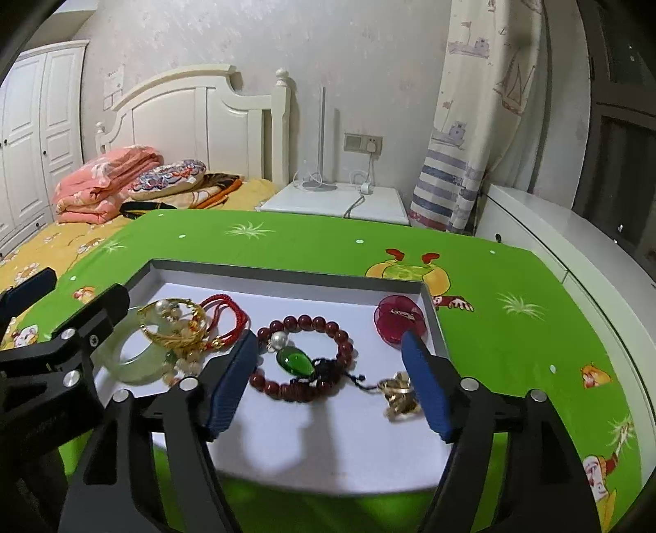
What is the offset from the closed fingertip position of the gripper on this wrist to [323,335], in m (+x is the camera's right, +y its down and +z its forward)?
(-0.006, 0.015, 0.070)

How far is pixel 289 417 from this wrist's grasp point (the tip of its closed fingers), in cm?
6.4

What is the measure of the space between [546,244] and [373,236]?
1.089ft

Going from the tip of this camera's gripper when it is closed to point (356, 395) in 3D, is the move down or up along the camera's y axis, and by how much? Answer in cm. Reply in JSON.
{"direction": "down", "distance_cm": 4.7}

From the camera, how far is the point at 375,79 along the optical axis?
854 mm

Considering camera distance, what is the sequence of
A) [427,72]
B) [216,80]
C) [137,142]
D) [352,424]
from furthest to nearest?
[137,142] → [216,80] → [427,72] → [352,424]

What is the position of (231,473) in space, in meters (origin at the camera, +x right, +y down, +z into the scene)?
(-0.057, 0.117, 0.103)

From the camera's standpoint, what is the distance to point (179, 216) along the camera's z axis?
41.1 centimetres

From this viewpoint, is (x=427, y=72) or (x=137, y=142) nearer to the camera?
(x=427, y=72)

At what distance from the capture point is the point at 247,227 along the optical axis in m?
0.369

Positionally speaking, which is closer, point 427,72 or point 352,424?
point 352,424

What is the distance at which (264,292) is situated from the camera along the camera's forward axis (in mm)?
232

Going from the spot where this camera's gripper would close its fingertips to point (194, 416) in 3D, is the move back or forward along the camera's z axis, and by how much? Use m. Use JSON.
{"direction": "back", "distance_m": 0.071}

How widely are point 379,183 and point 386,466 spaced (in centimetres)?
116.3

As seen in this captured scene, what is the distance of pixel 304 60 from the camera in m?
0.838

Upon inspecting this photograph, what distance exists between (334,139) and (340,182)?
0.213m

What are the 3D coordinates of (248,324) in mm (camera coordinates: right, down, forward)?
(-69, 45, 204)

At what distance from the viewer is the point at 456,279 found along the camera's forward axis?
0.275 meters

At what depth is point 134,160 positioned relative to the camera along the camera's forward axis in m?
0.939

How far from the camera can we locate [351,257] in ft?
1.009

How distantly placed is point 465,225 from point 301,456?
0.704 meters

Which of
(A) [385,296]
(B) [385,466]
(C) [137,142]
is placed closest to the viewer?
(B) [385,466]

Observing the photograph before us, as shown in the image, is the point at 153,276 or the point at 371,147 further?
the point at 371,147

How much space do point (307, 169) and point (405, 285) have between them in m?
1.061

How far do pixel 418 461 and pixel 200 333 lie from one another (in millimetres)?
178

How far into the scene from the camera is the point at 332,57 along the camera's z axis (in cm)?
81.8

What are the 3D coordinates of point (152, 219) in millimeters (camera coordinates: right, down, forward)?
(-350, -101, 402)
